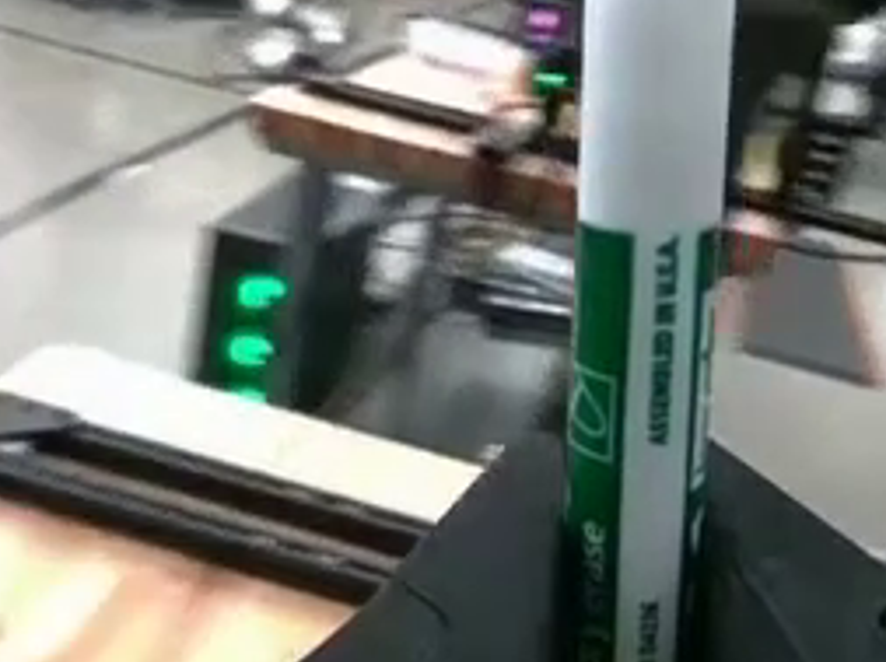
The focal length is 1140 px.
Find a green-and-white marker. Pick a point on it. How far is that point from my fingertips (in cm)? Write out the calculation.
Where the fingertips would meet: pixel (630, 499), depth ~ 11.0 cm
Green-and-white marker: pixel (639, 260), depth ~ 8.0 cm
Forward = object depth - fingertip depth = 8.0 - 11.0 = -3.0 cm
Right of the fingertips ~ -0.2 cm
Down from the fingertips ~ -2.2 cm
Distance = sqrt(forward**2 + right**2 + down**2) = sqrt((-3.0)**2 + (-0.2)**2 + (-2.2)**2) = 3.7 cm
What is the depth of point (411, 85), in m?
2.319
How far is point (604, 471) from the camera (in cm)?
8.4
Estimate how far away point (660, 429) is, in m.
0.083
